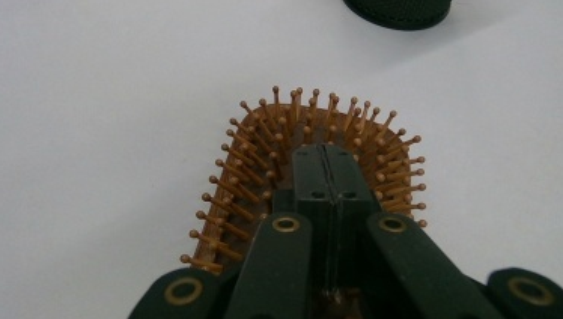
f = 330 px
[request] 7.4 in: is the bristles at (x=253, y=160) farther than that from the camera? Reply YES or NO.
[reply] NO
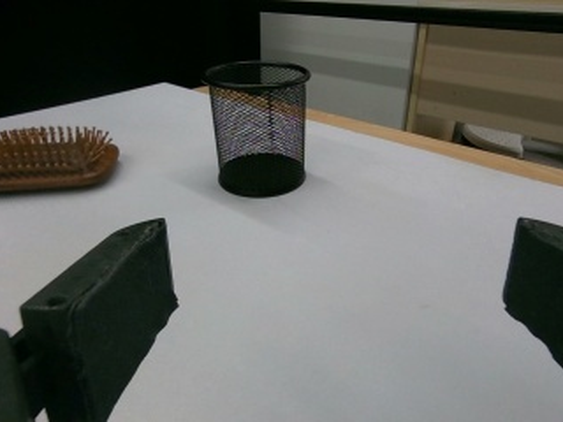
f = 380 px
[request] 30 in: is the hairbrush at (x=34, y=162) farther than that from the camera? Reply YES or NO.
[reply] NO
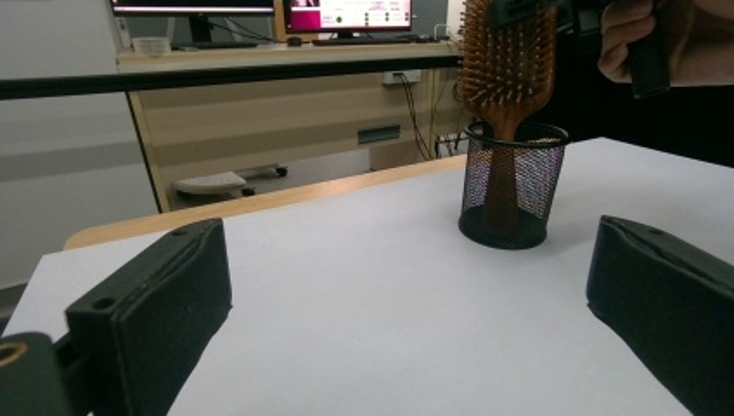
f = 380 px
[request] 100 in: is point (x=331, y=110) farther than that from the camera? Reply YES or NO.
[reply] NO
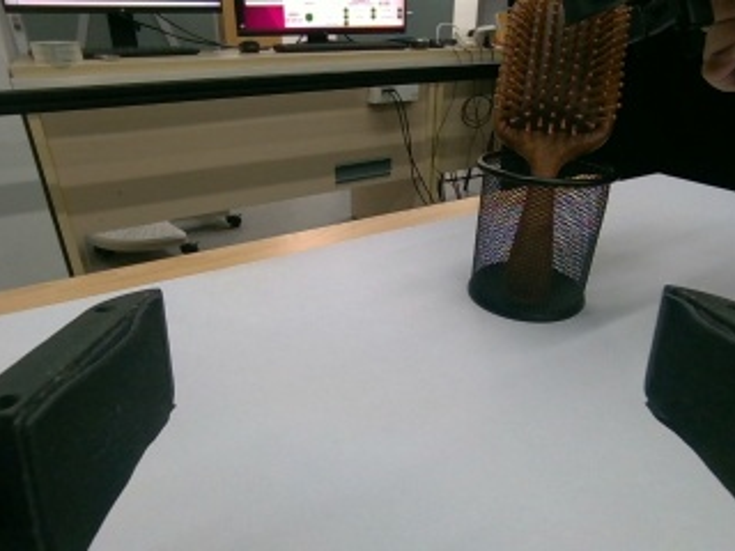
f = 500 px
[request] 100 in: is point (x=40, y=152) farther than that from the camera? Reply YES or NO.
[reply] NO
